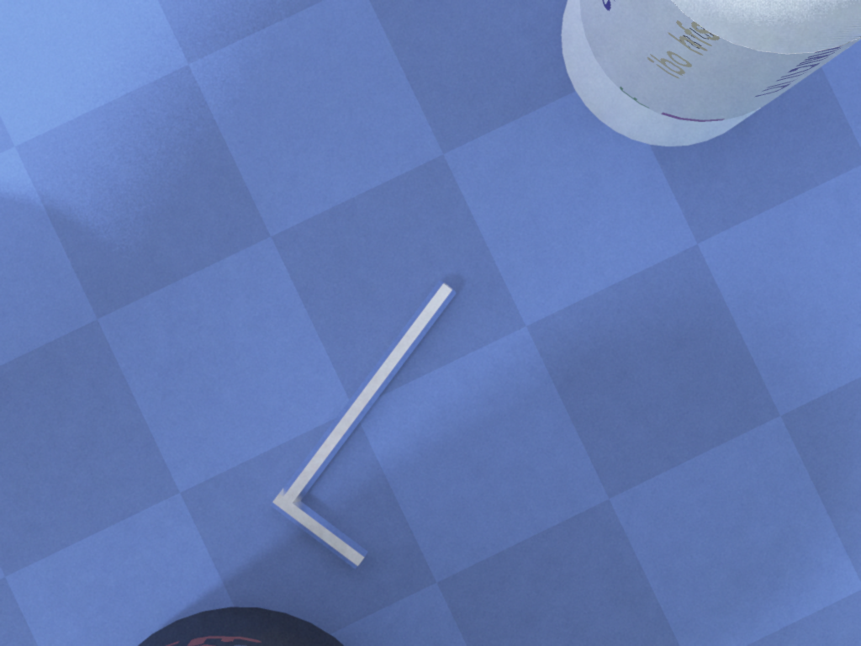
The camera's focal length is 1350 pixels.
1. If you measured from the camera, would point (236, 643) or point (240, 446) be closer? Format: JSON
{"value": "point (236, 643)"}
2. If you measured from the camera, would point (684, 110) or point (484, 123) be closer? Format: JSON
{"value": "point (684, 110)"}
3. Less than 300 millimeters from the camera: is that where the hex key located at (347, 426) is? Format: JSON
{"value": false}
4. the depth at point (755, 575), in mm? Roughly is fine. Format: JSON
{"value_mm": 367}
5. From the camera, how far is point (362, 406), in mm? Roughly is fine. Format: JSON
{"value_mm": 361}
6. Can you tell if point (11, 307) is more than 800 millimeters away from the camera? Format: JSON
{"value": false}
7. Now find how far the hex key located at (347, 426) is from point (684, 110). Report lengths in mm. Roughly is fine. Format: JSON
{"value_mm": 121}
